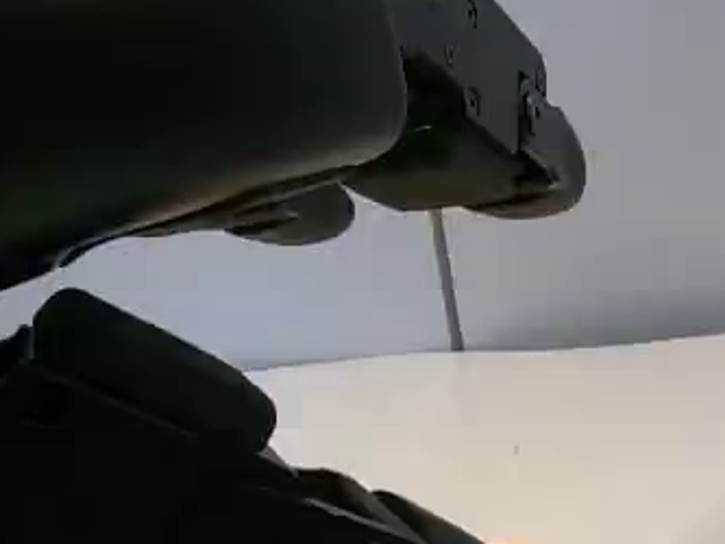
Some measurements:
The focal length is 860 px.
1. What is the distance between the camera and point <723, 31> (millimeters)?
Looks like 452 mm.
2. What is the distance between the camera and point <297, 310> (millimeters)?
Looks like 556 mm.
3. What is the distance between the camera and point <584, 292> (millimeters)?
Looks like 509 mm.
